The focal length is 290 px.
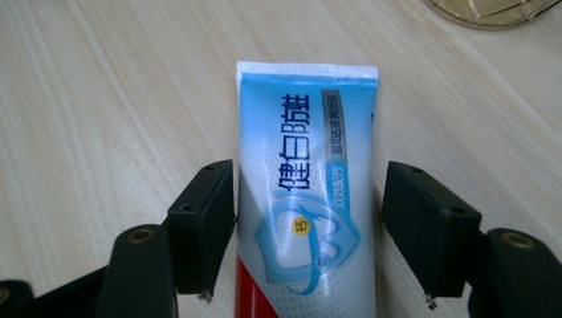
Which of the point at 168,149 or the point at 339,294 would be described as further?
the point at 168,149

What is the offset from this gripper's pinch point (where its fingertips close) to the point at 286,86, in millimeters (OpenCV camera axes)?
(-6, -35, 1)

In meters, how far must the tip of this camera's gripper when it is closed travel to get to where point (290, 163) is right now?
0.017

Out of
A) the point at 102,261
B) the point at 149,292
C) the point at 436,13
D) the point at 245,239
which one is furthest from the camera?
the point at 436,13

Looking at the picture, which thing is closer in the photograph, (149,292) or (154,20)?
(149,292)

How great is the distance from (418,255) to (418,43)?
0.326 ft

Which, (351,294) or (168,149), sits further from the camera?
(168,149)

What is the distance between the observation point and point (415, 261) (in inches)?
2.96

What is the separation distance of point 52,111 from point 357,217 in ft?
0.469

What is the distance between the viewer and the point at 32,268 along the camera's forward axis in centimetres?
11.4

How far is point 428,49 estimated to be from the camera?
0.129m

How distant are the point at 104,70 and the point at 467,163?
167 mm

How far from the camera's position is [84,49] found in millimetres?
142

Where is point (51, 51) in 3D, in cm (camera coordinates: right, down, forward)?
(-11.5, -5.4, 14.3)

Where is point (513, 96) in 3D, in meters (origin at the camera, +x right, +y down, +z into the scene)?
(0.098, -0.026, 0.120)

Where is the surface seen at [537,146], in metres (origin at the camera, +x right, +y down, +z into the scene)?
(0.102, -0.005, 0.114)

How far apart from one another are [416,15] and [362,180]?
9.1cm

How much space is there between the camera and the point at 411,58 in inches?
5.04

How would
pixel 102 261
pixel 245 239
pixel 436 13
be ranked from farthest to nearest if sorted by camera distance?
pixel 436 13, pixel 102 261, pixel 245 239

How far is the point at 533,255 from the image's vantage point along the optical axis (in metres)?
0.056

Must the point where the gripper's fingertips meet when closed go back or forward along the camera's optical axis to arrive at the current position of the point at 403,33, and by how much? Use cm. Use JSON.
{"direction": "forward", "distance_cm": 1.9}

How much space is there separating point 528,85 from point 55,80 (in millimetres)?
214

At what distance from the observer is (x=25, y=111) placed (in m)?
0.134

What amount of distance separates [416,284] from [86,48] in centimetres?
18.0

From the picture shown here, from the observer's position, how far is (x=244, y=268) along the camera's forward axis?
85mm

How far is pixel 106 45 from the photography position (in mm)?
142

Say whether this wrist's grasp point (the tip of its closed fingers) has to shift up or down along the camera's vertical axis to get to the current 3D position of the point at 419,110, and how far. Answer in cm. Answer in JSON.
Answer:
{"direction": "up", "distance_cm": 2.7}
